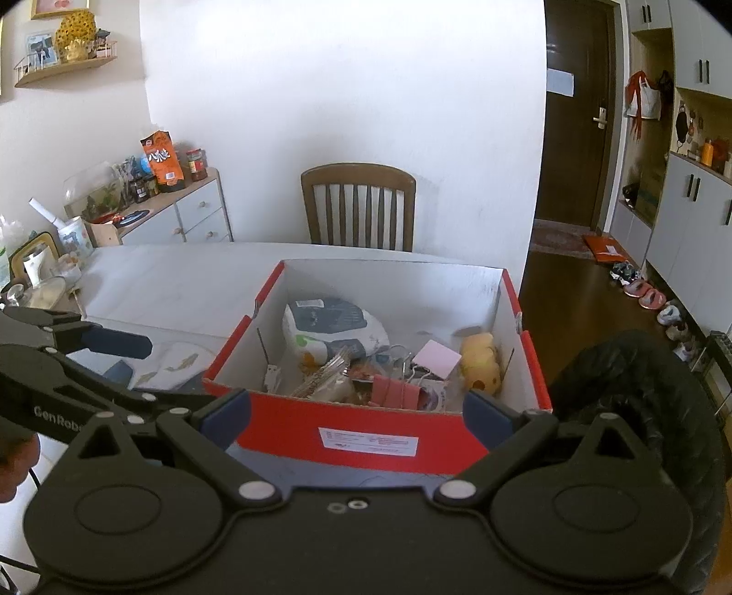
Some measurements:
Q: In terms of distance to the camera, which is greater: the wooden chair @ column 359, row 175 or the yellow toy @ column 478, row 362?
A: The wooden chair
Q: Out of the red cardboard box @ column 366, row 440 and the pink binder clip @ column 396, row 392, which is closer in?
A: The red cardboard box
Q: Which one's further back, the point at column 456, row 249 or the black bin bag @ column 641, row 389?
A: The point at column 456, row 249
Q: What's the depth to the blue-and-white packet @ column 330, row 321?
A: 38cm
